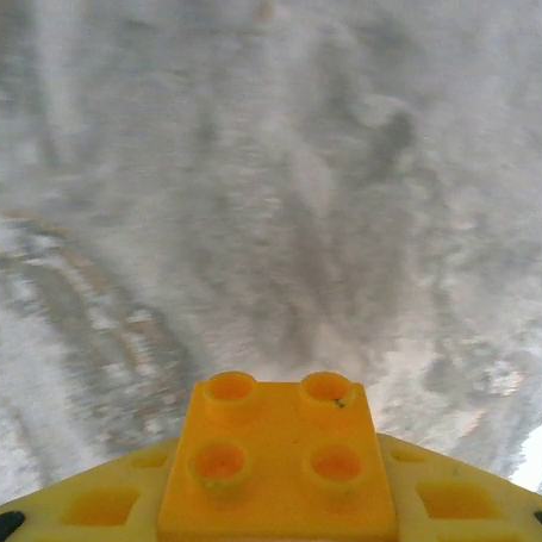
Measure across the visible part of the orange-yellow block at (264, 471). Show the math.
True size: about 3.0 cm
Endpoints: (172, 471), (384, 471)
Size in pixels = 384 - 172 = 212 px
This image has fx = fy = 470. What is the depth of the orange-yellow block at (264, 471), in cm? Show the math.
Depth = focal length * true size / size in pixels = 470 * 3.0 / 212 = 6.7 cm
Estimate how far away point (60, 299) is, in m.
0.13
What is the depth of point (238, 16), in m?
0.09
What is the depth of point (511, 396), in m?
0.11
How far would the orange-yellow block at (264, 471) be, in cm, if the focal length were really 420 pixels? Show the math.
Depth = focal length * true size / size in pixels = 420 * 3.0 / 212 = 5.9 cm
